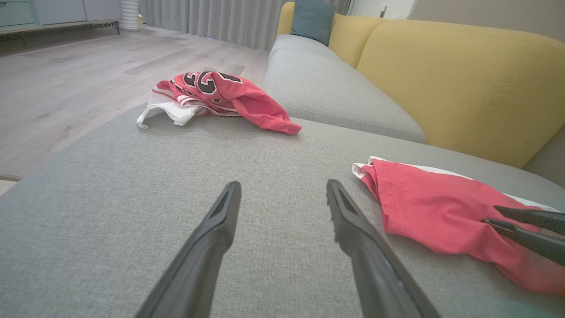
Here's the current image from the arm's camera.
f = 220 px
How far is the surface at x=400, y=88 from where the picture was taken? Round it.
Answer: 95 centimetres
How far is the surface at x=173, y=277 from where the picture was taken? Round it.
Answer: 6 centimetres
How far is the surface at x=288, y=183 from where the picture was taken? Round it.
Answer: 27 centimetres
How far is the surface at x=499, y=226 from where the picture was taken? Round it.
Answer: 21 centimetres
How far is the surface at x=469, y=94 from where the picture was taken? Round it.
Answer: 61 centimetres
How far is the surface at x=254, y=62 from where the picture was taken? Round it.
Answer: 255 centimetres
